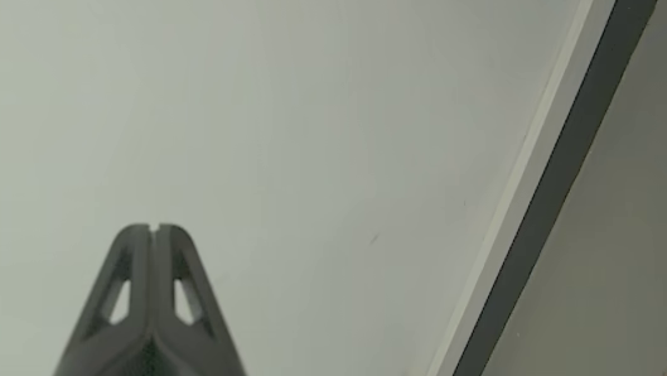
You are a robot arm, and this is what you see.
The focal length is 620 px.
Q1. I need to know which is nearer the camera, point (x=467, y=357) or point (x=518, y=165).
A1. point (x=518, y=165)

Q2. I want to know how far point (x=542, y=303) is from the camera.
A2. about 77.1 cm

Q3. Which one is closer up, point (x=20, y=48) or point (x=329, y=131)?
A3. point (x=20, y=48)

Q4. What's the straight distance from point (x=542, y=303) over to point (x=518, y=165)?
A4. about 17.0 cm

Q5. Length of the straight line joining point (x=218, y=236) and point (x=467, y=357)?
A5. about 37.3 cm

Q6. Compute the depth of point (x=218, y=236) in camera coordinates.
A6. about 64.1 cm

